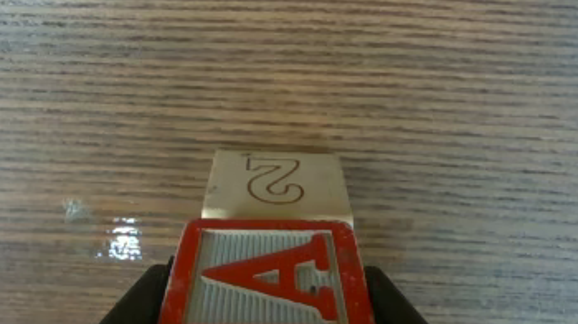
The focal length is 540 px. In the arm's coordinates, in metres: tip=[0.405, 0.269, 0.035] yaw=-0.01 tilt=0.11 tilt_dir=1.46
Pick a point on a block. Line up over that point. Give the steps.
Block: pixel (268, 185)
Spot straight below the gripper: (267, 180)
Gap right in the picture ≈ 0.000 m
Gap up in the picture ≈ 0.009 m
Picture right, in the arm's axes = (cos(yaw), sin(yaw)) = (cos(-0.01), sin(-0.01)) = (1.000, -0.010)
Picture up, in the arm's axes = (-sin(yaw), cos(yaw)) = (0.010, 1.000)
Move = gap right × picture right + gap up × picture up = 0.000 × (1.000, -0.010) + 0.009 × (0.010, 1.000) = (0.000, 0.009) m
Goal = tip + move = (0.405, 0.269) + (0.000, 0.009) = (0.405, 0.278) m
Distance to move = √(0.000² + 0.009²) = 0.009 m
Already lined up (within 0.02 m)? 0.009 < 0.02, so yes
